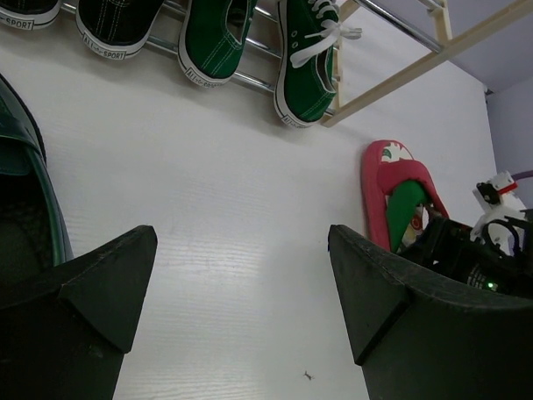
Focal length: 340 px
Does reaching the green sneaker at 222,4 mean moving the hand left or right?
left
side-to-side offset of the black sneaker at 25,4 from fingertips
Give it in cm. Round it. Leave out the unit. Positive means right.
-18
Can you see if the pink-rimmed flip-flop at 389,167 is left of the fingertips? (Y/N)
N
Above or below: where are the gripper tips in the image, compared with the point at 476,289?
above
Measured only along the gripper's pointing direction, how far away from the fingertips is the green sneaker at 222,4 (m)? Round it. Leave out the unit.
0.30
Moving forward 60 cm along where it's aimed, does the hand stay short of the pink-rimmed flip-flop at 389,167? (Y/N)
N
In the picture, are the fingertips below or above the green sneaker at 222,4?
below
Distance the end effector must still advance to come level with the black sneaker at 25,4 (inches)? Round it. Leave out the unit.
8
